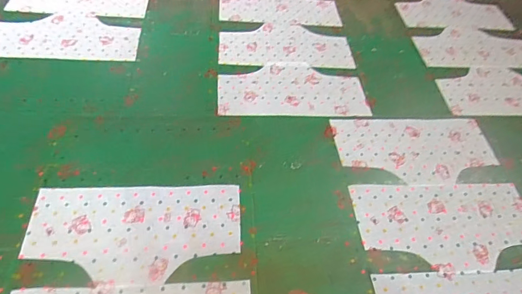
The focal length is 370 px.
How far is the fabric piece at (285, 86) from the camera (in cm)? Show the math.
Endpoints: (217, 89), (363, 90)
True size: about 32.2 cm
Size in the image = sqrt((363 - 217)^2 + (90 - 89)^2) = 146 px
Distance from the camera = focal length * true size / size in the image = 370 * 32.2 / 146 = 81.6 cm
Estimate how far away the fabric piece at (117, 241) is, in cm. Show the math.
Endpoints: (23, 238), (241, 234)
True size: about 34.1 cm
Size in the image = sqrt((241 - 23)^2 + (238 - 234)^2) = 218 px
Distance from the camera = focal length * true size / size in the image = 370 * 34.1 / 218 = 57.9 cm
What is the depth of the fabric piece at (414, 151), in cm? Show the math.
Endpoints: (337, 151), (493, 151)
True size: about 31.3 cm
Size in the image = 493 - 337 = 156 px
Distance from the camera = focal length * true size / size in the image = 370 * 31.3 / 156 = 74.2 cm
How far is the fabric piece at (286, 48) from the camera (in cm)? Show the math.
Endpoints: (218, 43), (350, 47)
True size: about 32.6 cm
Size in the image = sqrt((350 - 218)^2 + (47 - 43)^2) = 132 px
Distance from the camera = focal length * true size / size in the image = 370 * 32.6 / 132 = 91.4 cm
